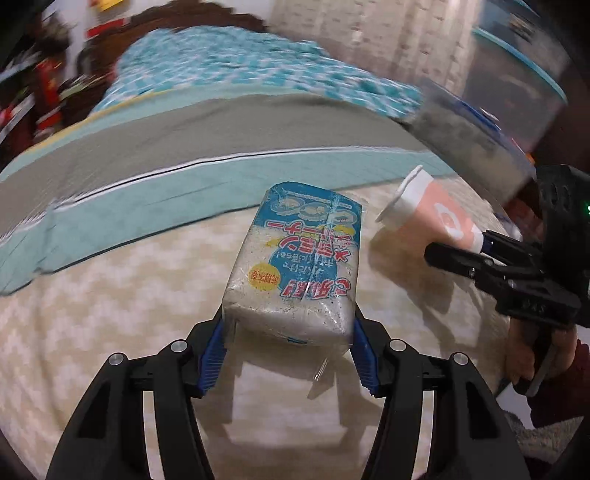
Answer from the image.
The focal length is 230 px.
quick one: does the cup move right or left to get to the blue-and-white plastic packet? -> left
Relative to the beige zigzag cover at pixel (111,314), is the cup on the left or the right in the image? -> right
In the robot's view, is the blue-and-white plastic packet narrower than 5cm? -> No
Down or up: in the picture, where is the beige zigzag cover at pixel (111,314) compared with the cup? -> down
